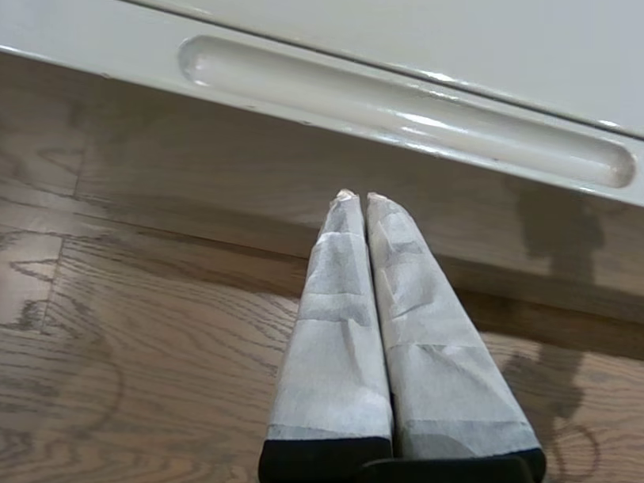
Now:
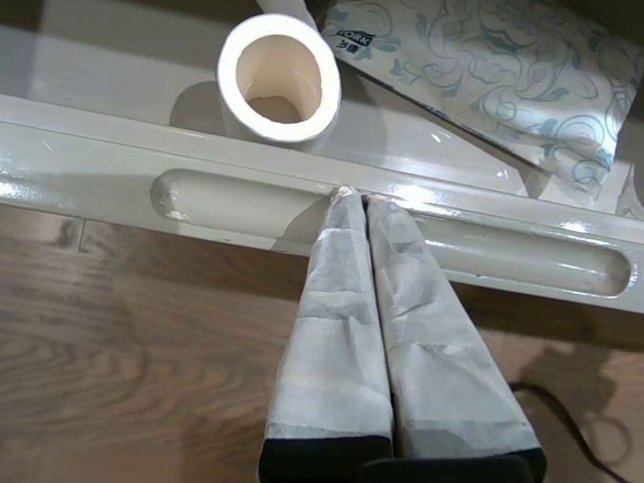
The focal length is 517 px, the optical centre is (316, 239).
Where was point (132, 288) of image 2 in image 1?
[96, 372]
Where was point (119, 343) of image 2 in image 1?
[79, 431]
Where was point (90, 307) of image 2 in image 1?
[50, 393]
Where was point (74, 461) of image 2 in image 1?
out of view
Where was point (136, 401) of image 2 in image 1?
out of view
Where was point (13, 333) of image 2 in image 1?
out of view
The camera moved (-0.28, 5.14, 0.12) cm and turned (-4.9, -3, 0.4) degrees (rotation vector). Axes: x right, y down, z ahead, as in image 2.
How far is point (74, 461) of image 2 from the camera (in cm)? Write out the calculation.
In image 1: out of view, so can't triangulate
Estimated depth ≈ 68.4 cm
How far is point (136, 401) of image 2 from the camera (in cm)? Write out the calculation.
In image 1: out of view, so can't triangulate
Estimated depth ≈ 69.5 cm
